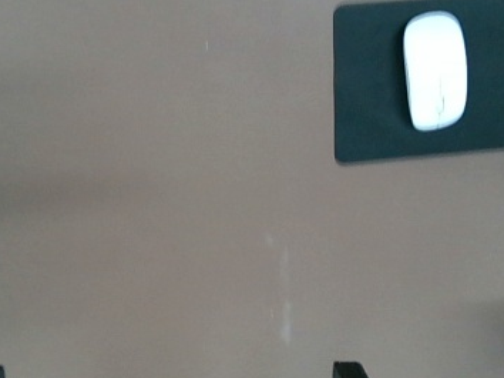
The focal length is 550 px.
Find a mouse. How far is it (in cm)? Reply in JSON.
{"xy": [434, 37], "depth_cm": 52.8}
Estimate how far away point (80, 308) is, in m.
0.615
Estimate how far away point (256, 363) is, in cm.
65.3
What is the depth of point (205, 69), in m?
0.538
